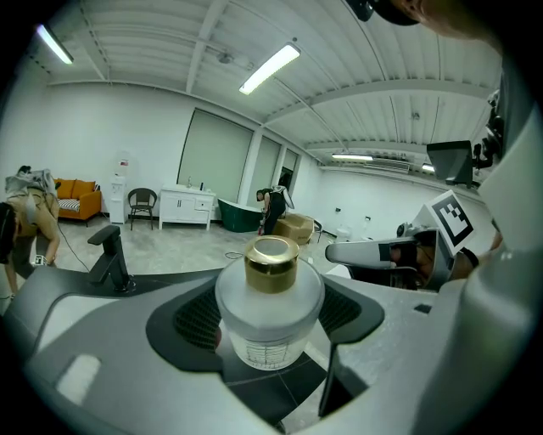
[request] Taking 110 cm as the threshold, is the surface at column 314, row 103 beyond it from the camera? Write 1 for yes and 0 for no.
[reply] 1
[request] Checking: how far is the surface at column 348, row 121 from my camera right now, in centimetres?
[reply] Approximately 211.6 cm
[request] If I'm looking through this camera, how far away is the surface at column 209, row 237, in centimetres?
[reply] Approximately 231.7 cm
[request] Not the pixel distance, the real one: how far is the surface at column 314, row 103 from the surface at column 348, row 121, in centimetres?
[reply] Approximately 95.4 cm
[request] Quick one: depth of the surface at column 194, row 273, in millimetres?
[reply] Approximately 408 mm
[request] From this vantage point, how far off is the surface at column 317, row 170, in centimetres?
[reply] Approximately 499.3 cm
